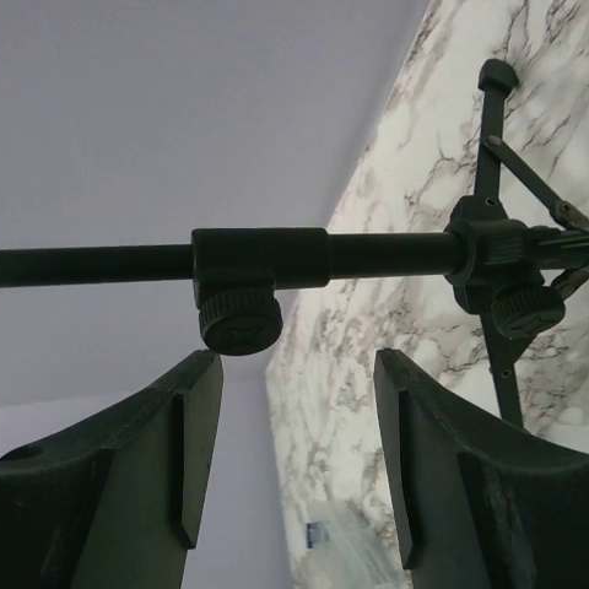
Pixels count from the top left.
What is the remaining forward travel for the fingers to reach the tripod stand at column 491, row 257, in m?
Approximately 0.026 m.
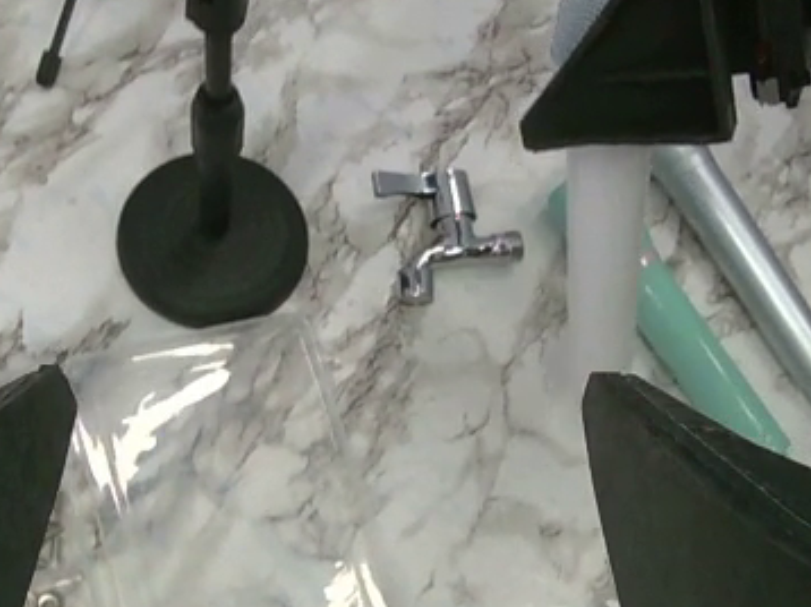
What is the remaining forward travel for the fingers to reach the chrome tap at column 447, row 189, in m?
Approximately 0.307 m.
